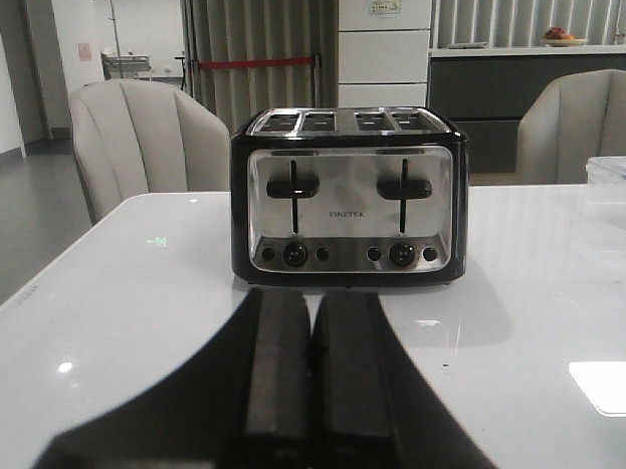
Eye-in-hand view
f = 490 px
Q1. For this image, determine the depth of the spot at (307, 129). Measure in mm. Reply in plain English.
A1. Seen from the camera, the spot at (307, 129) lies at a depth of 571 mm.

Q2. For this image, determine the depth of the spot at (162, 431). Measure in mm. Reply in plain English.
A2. Seen from the camera, the spot at (162, 431) lies at a depth of 67 mm.

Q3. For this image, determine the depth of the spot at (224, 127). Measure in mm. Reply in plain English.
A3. Seen from the camera, the spot at (224, 127) lies at a depth of 1612 mm.

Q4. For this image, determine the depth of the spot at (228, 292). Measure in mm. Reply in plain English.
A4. Seen from the camera, the spot at (228, 292) lies at a depth of 562 mm.

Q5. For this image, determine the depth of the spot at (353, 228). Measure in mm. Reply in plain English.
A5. Seen from the camera, the spot at (353, 228) lies at a depth of 535 mm.

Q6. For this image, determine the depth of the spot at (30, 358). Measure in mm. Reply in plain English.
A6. Seen from the camera, the spot at (30, 358) lies at a depth of 455 mm.

